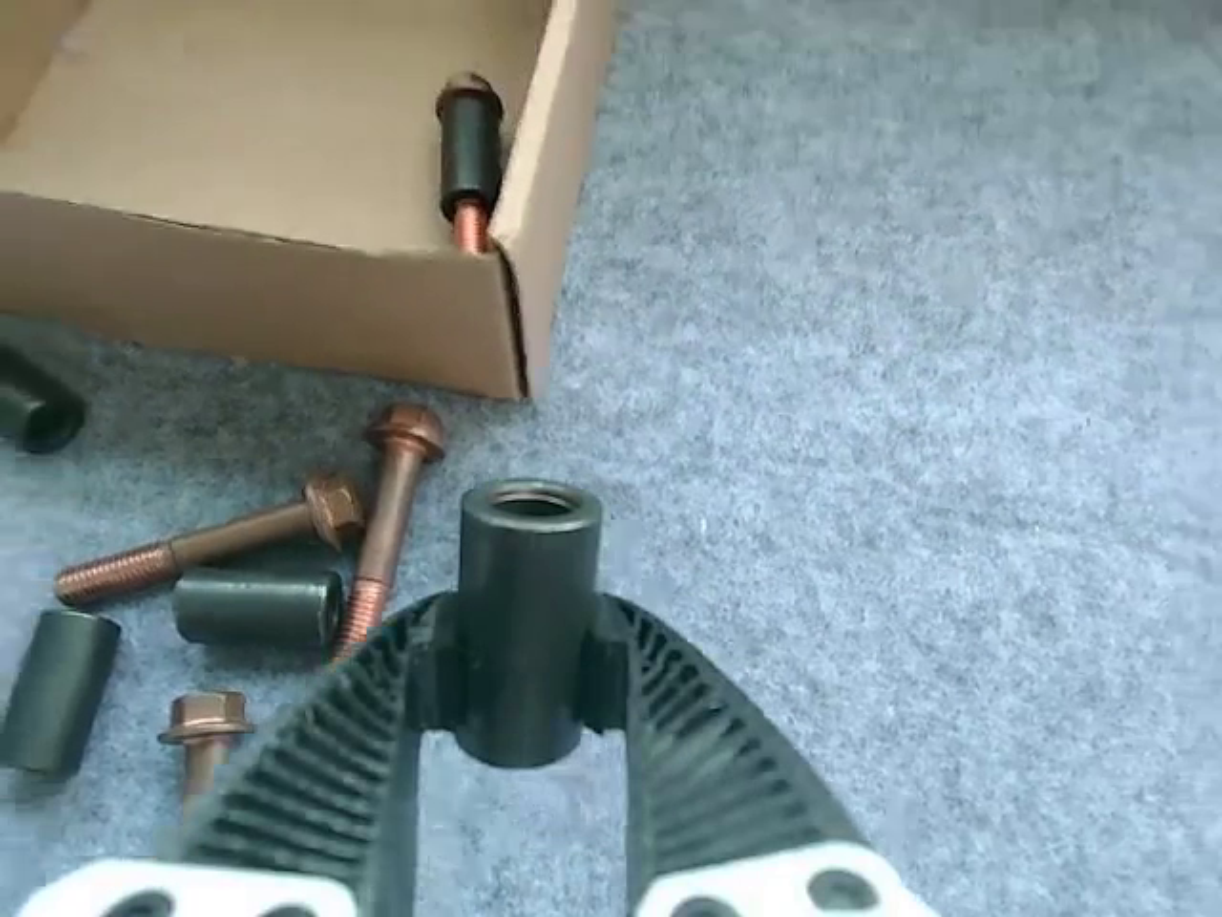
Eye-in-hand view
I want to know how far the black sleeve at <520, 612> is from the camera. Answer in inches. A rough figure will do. The black sleeve at <520, 612> sits about 4 inches away.
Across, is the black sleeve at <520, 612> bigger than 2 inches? no
